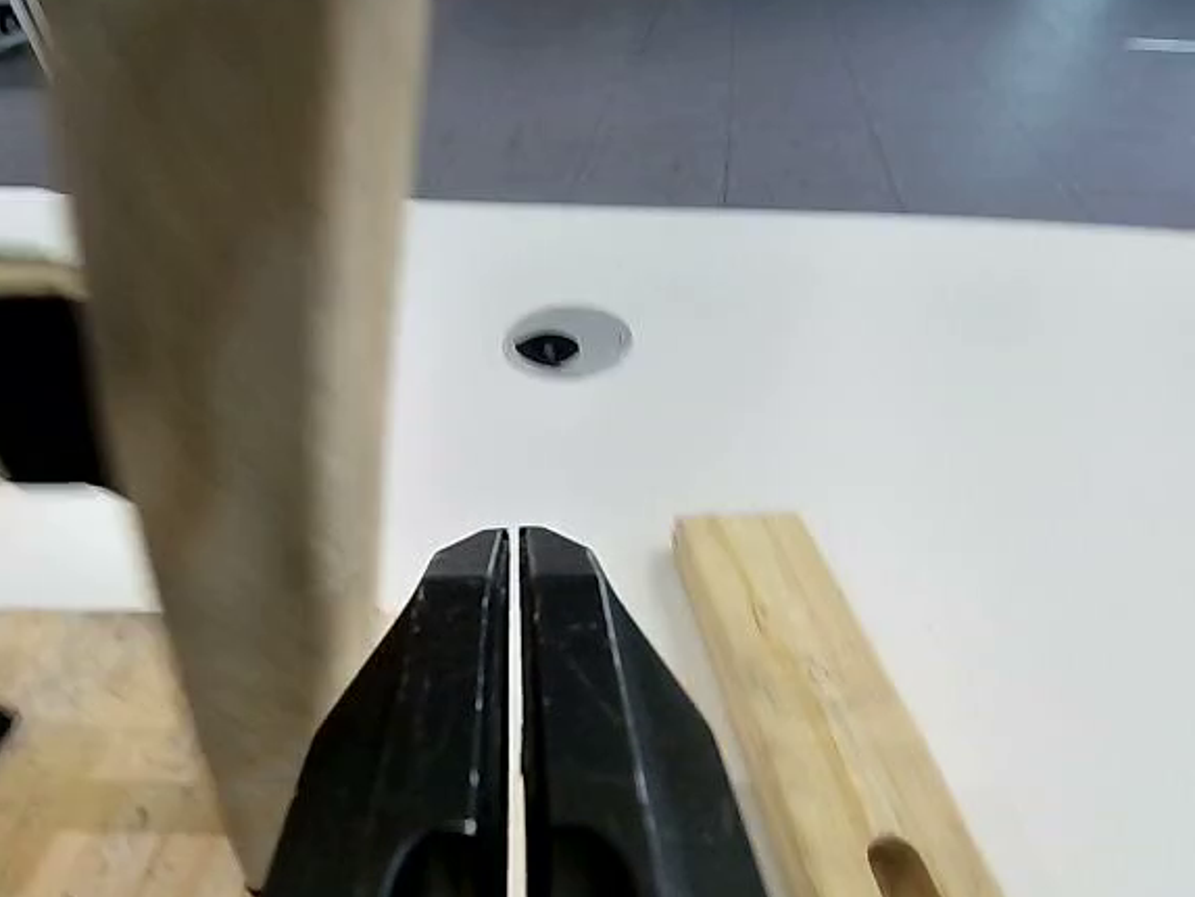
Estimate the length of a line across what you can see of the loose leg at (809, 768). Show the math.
True size ≈ 4.2 cm
Edge pixels: (753, 797), (911, 717)
Size in pixels = √((911 - 753)² + (797 - 717)²) = 177 px
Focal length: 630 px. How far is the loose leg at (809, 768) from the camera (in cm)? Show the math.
Distance = focal length × true size / size in pixels = 630 × 4.2 / 177 = 14.9 cm
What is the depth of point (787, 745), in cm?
14.8
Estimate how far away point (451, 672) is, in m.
0.068
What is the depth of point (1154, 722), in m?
0.165
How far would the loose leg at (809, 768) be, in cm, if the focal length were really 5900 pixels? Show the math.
Distance = focal length × true size / size in pixels = 5900 × 4.2 / 177 = 140.0 cm
